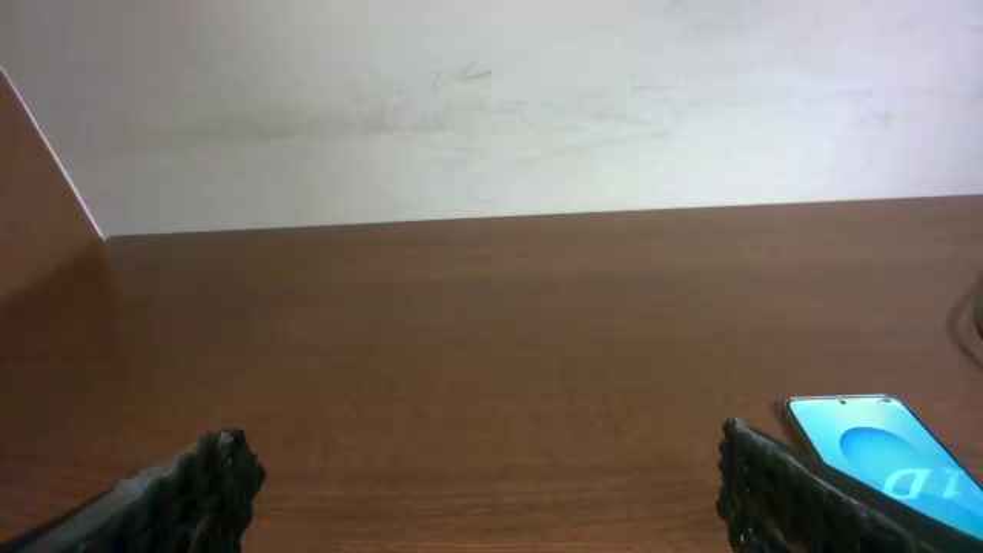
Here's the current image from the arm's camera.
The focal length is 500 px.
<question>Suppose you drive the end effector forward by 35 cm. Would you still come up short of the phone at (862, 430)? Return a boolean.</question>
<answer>False</answer>
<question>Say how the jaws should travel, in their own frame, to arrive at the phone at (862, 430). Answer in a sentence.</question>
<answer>Shift 22.1 cm right, 13.9 cm down and 15.3 cm forward.</answer>
